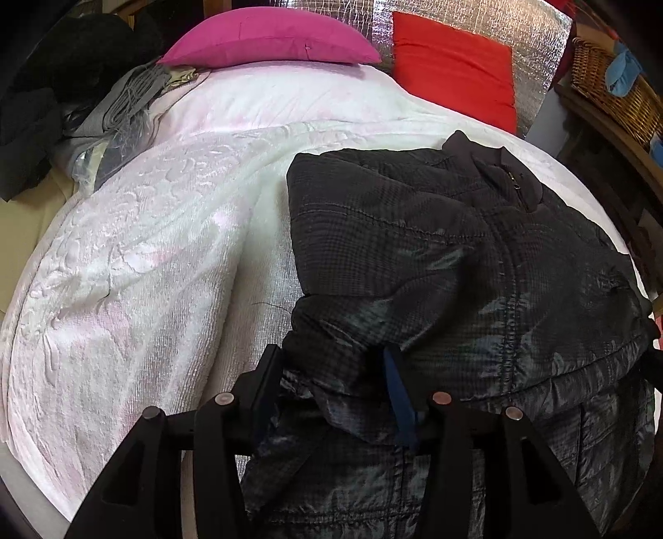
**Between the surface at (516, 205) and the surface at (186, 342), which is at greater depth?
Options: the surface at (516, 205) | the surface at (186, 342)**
the surface at (516, 205)

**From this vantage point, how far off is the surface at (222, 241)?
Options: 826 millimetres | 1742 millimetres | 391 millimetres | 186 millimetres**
186 millimetres

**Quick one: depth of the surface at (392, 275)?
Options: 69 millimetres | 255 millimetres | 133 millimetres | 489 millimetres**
133 millimetres

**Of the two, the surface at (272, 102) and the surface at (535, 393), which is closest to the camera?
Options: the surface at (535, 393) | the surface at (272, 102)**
the surface at (535, 393)

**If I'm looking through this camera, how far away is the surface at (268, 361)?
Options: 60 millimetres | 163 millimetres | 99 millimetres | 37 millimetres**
99 millimetres

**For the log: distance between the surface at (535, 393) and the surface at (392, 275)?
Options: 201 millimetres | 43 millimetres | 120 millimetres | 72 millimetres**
120 millimetres

